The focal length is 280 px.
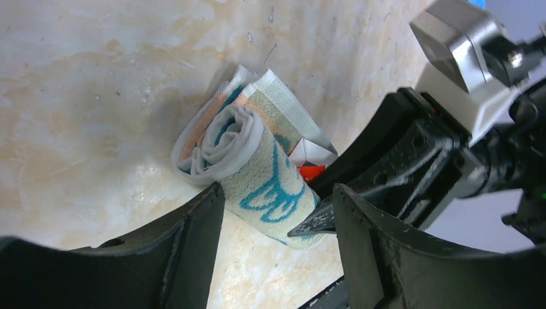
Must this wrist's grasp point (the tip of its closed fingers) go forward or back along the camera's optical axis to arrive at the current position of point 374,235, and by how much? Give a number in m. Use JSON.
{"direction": "back", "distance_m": 0.063}

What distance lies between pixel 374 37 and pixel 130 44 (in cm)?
26.2

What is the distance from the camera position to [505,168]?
0.635 feet

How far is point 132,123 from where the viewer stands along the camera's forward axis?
0.148m

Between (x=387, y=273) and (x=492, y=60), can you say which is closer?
(x=387, y=273)

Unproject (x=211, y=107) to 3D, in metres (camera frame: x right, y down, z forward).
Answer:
(-0.042, -0.030, 0.177)

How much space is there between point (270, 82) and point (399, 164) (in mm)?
98

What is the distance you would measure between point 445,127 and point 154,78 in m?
0.169

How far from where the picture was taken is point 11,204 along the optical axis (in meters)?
0.121

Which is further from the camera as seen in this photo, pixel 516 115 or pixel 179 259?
pixel 516 115

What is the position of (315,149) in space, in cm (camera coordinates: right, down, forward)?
(3.0, -0.4, 22.2)

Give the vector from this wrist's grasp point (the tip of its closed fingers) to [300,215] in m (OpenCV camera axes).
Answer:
(0.015, 0.020, 0.033)

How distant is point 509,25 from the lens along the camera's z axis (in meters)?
0.608

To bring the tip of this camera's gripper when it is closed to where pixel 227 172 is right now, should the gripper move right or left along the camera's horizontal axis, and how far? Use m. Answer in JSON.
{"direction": "left", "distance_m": 0.026}

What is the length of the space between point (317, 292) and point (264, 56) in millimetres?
317

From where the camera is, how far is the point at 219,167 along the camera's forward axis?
0.472 feet

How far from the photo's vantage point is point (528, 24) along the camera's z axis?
23.16 inches

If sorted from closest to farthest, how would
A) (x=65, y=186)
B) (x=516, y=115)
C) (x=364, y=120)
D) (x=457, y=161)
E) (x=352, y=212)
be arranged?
1. (x=352, y=212)
2. (x=65, y=186)
3. (x=457, y=161)
4. (x=516, y=115)
5. (x=364, y=120)

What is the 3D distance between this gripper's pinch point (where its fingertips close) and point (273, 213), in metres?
0.026

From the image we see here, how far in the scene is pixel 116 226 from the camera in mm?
157

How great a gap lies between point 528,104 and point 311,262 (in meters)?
0.261

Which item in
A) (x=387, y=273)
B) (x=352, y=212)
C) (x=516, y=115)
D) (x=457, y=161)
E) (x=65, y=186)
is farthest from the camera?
(x=516, y=115)

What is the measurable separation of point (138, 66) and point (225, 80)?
0.055 meters

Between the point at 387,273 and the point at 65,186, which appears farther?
the point at 65,186

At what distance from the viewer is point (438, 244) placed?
0.071 m

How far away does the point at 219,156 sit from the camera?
14.8 cm

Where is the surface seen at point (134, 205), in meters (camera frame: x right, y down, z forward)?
(-0.083, 0.030, 0.161)
